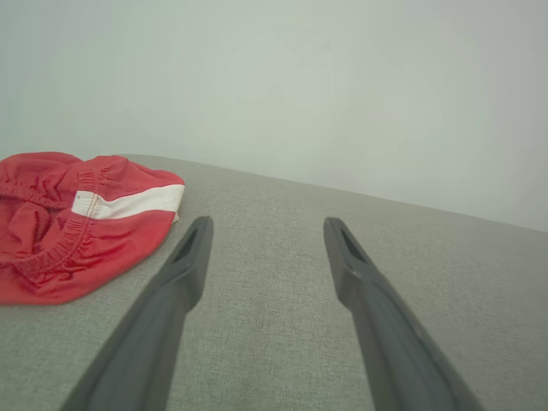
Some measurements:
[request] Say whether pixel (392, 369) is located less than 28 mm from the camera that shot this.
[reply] Nope.
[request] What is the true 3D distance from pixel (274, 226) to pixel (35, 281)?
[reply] 239 mm.
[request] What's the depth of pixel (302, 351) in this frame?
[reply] 213 mm.
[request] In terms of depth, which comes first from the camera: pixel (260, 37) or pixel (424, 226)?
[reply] Pixel (424, 226).
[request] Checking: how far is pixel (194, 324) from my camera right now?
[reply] 212 mm.
